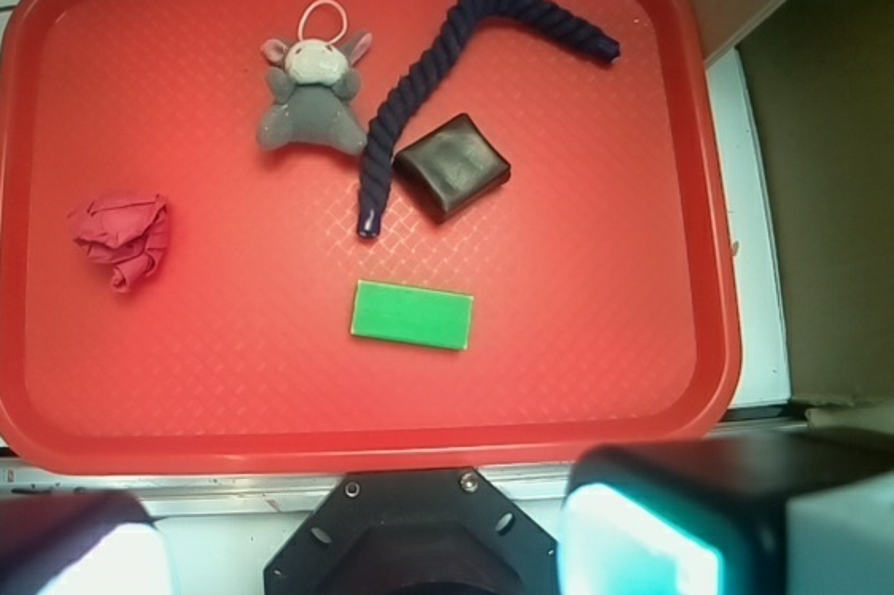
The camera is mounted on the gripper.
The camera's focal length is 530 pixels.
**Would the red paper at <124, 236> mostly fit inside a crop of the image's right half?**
no

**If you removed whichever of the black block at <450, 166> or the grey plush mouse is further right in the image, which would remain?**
the grey plush mouse

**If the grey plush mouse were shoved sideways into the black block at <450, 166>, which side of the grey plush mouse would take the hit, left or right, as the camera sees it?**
right

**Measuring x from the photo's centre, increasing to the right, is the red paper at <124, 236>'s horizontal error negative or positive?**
negative

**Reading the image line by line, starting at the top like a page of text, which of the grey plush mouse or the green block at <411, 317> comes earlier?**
the grey plush mouse

